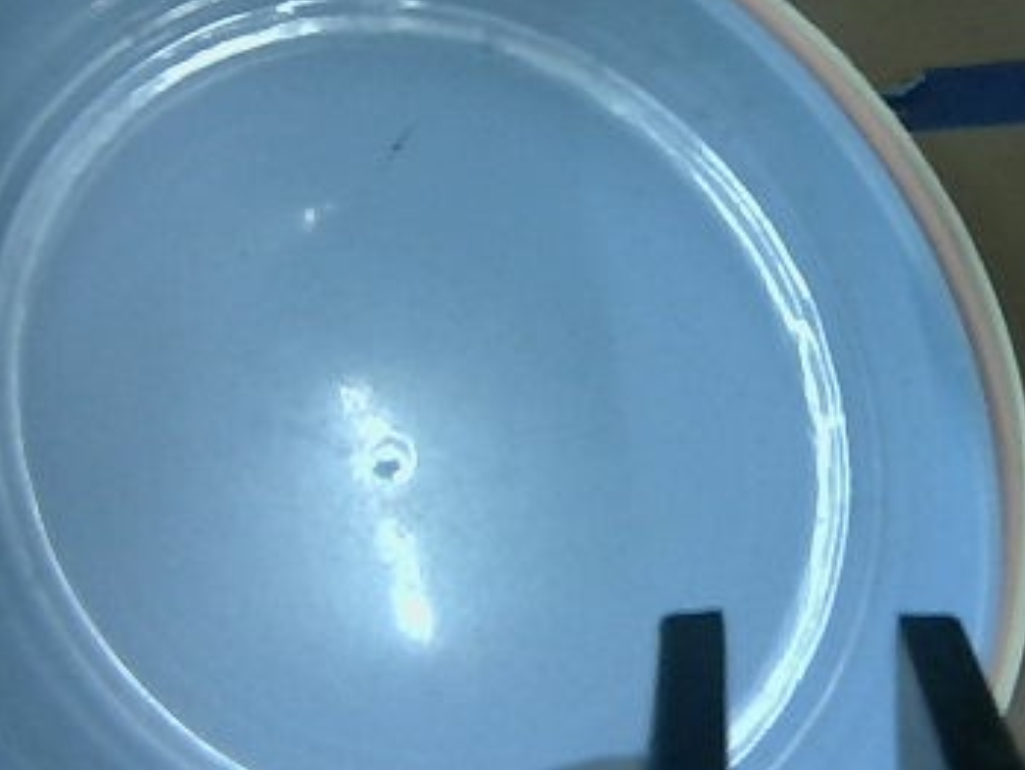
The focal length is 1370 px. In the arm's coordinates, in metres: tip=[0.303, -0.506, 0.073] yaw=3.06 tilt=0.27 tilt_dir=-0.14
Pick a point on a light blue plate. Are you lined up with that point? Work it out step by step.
Light blue plate: pixel (345, 280)
Going straight down, the gripper lands at: (884, 537)
Gap right in the picture: about -0.095 m
Gap up in the picture: about 0.039 m
Picture right, in the arm's axes = (cos(yaw), sin(yaw)) = (cos(3.06), sin(3.06)) = (-0.997, 0.082)
Picture up, in the arm's axes = (-sin(yaw), cos(yaw)) = (-0.082, -0.997)
Move = gap right * picture right + gap up * picture up = -0.095 * (-0.997, 0.082) + 0.039 * (-0.082, -0.997) = (0.092, -0.047) m
Goal = tip + move = (0.303, -0.506) + (0.092, -0.047) = (0.395, -0.553) m
Distance to move = sqrt(0.092^2 + (-0.047)^2) = 0.103 m
Lined up (within 0.02 m)? 0.103 >= 0.02, so no
